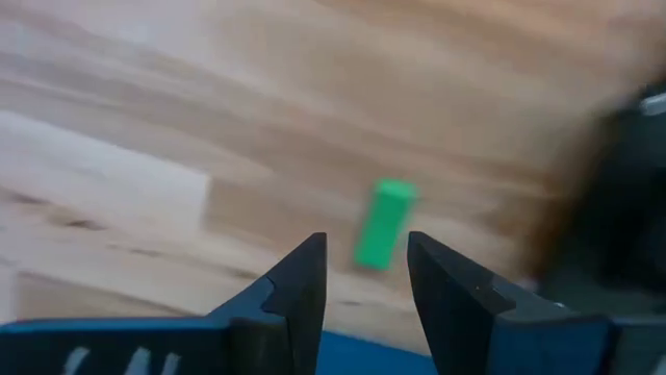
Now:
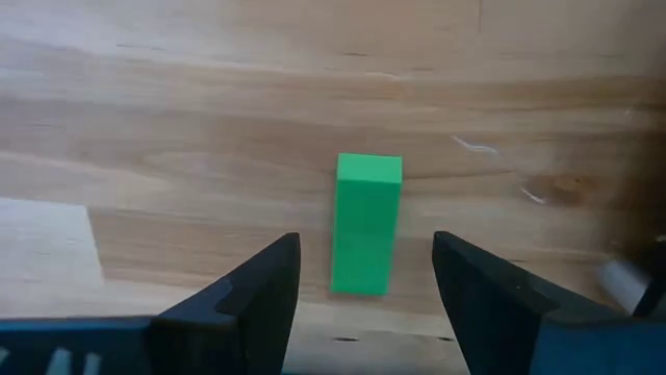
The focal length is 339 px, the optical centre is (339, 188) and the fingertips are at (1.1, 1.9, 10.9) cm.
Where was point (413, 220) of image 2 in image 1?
[412, 224]
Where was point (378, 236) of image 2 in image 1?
[391, 229]
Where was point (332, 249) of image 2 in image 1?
[359, 236]
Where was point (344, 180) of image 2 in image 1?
[377, 193]
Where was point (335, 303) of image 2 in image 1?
[353, 276]
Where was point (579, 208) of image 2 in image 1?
[506, 237]
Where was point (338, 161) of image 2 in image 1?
[377, 181]
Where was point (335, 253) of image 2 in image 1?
[361, 239]
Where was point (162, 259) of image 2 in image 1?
[251, 223]
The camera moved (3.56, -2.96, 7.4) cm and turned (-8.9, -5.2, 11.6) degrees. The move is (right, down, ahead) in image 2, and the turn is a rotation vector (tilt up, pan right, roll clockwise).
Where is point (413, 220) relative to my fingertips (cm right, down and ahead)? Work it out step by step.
In image 1: (412, 224)
Lens distortion: small
With the camera's turn undone = (412, 224) rotated by (8.9, 5.2, -11.6) degrees = (445, 153)
Shift in y = 153 - 220 = -67 px
Pixels from centre = 153 - 188 = -35 px
Depth = (focal length · move down - pixels from centre · move ahead) / shift = (339 · (-2.96) - (-35) · 7.4) / (-67) = (-1003.44 - (-259)) / (-67) = -744.44 / (-67) = 11.1 cm
Right of the camera = (x - centre x) · depth / focal length = (413 - 339) · 11.1 / 339 = 2.4 cm
Down from the camera = (y - centre y) · depth / focal length = (220 - 188) · 11.1 / 339 = 1.0 cm
From the fingertips = (right, down, depth) - fingertips = (2.4, 1.0, 11.1) - (1.1, 1.9, 10.9) = (1.3, -0.9, 0.2) cm
Would the fingertips close on that exact spot? yes
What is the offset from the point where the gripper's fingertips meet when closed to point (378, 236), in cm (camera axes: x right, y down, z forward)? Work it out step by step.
In image 1: (391, 229)
Lens distortion: small
With the camera's turn undone = (391, 229) rotated by (8.9, 5.2, -11.6) degrees = (425, 162)
Shift in y = 162 - 236 = -74 px
Pixels from centre = 162 - 188 = -26 px
Depth = (focal length · move down - pixels from centre · move ahead) / shift = (339 · (-2.96) - (-26) · 7.4) / (-74) = (-1003.44 - (-192.4)) / (-74) = -811.04 / (-74) = 11.0 cm
Right of the camera = (x - centre x) · depth / focal length = (378 - 339) · 11.0 / 339 = 1.3 cm
Down from the camera = (y - centre y) · depth / focal length = (236 - 188) · 11.0 / 339 = 1.6 cm
From the fingertips = (right, down, depth) - fingertips = (1.3, 1.6, 11.0) - (1.1, 1.9, 10.9) = (0.2, -0.3, 0.1) cm
Would the fingertips close on that exact spot? yes
